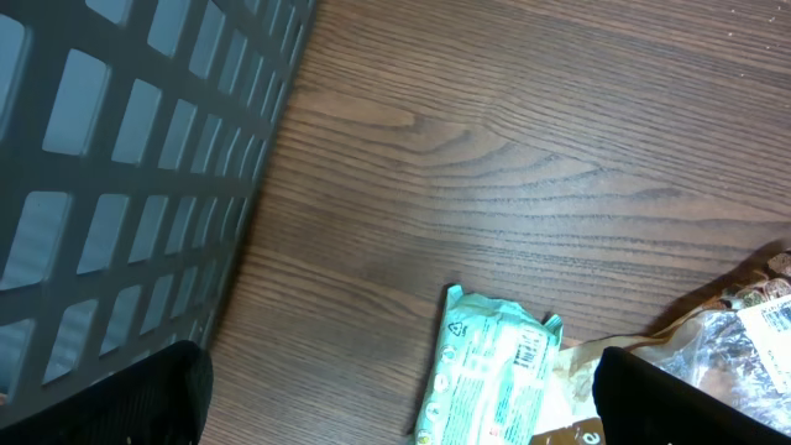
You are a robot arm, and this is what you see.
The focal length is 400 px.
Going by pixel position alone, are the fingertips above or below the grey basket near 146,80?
Below
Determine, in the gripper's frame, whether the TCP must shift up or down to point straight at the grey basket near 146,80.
Up
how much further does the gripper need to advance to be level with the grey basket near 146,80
2.2 inches
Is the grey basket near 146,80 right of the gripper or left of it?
Left
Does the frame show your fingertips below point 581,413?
No
